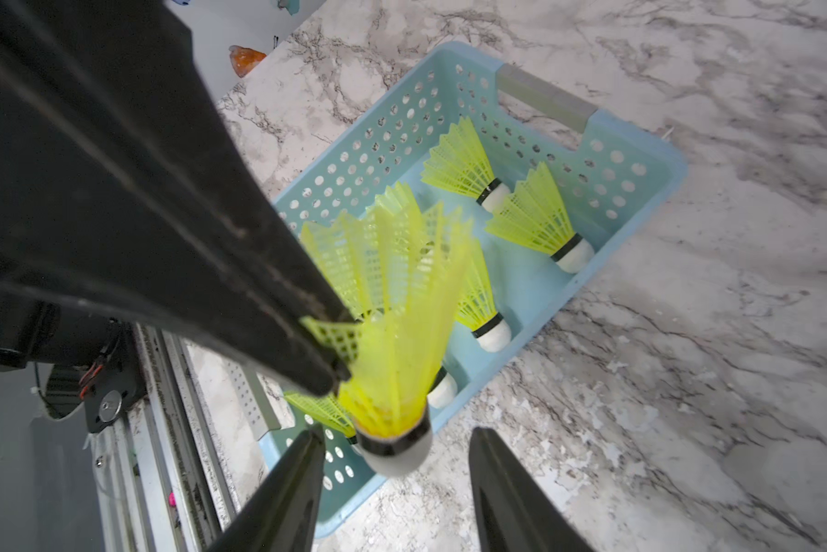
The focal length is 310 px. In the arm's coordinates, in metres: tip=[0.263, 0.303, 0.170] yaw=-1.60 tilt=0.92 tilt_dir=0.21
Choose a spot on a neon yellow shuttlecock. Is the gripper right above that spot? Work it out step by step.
Neon yellow shuttlecock: at (457, 171)
Where the gripper would land: (450, 433)
Offset right in the image ≈ 0.025 m
Offset up in the image ≈ 0.194 m
Image right, in the arm's axes = (cos(yaw), sin(yaw)) = (cos(-1.60), sin(-1.60)) = (-0.029, -1.000)
Image up, in the arm's axes = (-sin(yaw), cos(yaw)) = (1.000, -0.029)
Move = offset right * image right + offset up * image up = 0.025 * (-0.029, -1.000) + 0.194 * (1.000, -0.029) = (0.193, -0.031) m
New position = tip + move = (0.263, 0.303) + (0.193, -0.031) = (0.456, 0.272) m
Distance to move = sqrt(0.193^2 + (-0.031)^2) = 0.195 m
Lined up (within 0.02 m)? 0.195 >= 0.02, so no
